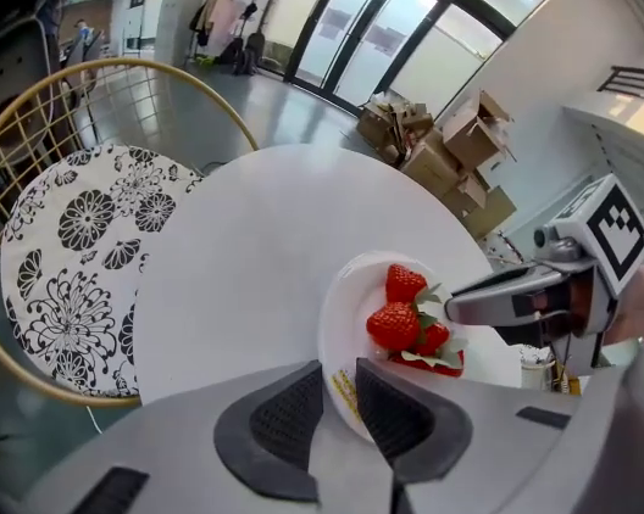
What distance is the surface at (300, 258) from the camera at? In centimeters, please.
Roughly 14.3 centimeters

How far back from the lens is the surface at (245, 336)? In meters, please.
Roughly 0.100 meters

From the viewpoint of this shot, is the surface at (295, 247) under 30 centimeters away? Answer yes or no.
Yes

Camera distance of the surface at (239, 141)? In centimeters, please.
Roughly 152.2 centimeters

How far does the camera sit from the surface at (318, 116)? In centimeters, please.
Roughly 235.4 centimeters

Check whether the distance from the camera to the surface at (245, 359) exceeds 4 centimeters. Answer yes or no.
Yes

